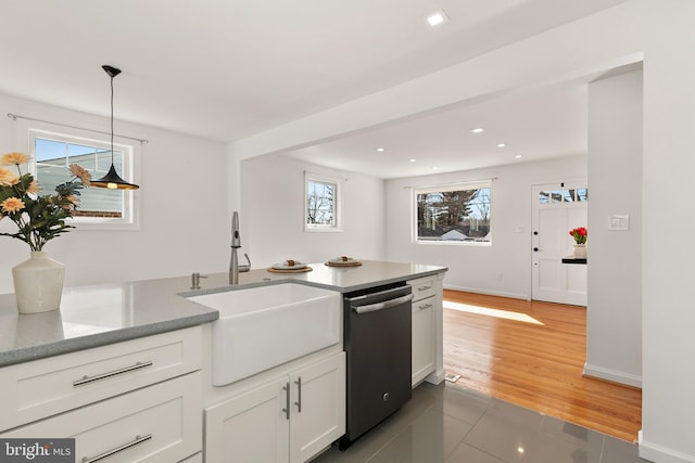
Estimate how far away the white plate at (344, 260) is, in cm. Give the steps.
Edge pixels: (328, 261), (356, 260)
True size: about 24.3 cm
Size in pixels = sqrt((356 - 328)^2 + (261 - 260)^2) = 28 px
Focal length: about 330 px
Depth = focal length * true size / size in pixels = 330 * 24.3 / 28 = 286.4 cm
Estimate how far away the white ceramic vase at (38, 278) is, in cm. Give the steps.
Edge pixels: (38, 251), (38, 313)
True size: about 22.9 cm
Size in pixels = 313 - 251 = 62 px
Depth = focal length * true size / size in pixels = 330 * 22.9 / 62 = 121.9 cm
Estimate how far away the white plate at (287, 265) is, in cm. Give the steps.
Edge pixels: (272, 265), (306, 265)
True size: about 25.2 cm
Size in pixels = 306 - 272 = 34 px
Depth = focal length * true size / size in pixels = 330 * 25.2 / 34 = 244.6 cm
